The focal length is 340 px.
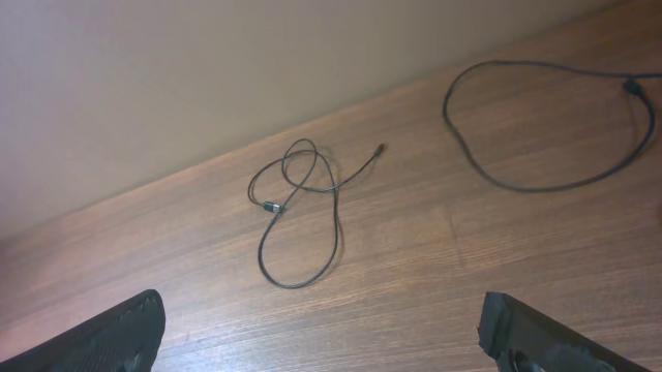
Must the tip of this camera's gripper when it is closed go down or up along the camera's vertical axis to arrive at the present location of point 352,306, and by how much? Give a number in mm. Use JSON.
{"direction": "down", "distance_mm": 110}

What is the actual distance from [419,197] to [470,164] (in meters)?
0.085

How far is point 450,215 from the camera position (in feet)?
1.397

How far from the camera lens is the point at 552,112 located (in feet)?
1.533

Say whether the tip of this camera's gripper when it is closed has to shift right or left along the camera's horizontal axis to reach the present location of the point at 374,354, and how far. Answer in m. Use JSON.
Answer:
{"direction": "right", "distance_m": 0.050}

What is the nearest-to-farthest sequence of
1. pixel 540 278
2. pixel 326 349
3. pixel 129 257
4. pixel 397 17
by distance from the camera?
pixel 540 278, pixel 326 349, pixel 397 17, pixel 129 257

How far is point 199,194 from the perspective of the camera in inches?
25.68

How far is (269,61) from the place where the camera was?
58.7 centimetres

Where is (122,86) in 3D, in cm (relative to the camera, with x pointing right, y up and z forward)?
(-36.6, 17.6, 59.4)

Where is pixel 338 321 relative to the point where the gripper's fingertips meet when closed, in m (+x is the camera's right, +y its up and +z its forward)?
(0.013, -0.126, 0.298)

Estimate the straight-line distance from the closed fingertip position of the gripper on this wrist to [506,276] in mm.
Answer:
330

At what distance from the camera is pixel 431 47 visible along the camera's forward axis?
59.6 cm

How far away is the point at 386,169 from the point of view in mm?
514

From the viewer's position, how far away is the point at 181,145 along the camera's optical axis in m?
0.698

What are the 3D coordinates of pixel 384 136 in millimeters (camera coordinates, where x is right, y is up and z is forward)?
(95, 81, 562)

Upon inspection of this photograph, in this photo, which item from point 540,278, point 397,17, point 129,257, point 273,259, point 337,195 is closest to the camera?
point 540,278

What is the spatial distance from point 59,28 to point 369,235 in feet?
1.878

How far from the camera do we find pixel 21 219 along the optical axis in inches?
31.87

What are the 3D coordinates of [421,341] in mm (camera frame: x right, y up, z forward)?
(97, -163, 347)

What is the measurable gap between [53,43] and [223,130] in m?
0.297

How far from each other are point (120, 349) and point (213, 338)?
41.5 cm

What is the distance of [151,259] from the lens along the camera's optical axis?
1.920 feet

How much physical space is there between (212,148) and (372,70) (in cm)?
36.6

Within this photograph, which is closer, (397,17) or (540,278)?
(540,278)

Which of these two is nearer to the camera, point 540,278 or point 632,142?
point 540,278

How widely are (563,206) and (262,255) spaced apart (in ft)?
1.292

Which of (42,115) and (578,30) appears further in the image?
(42,115)
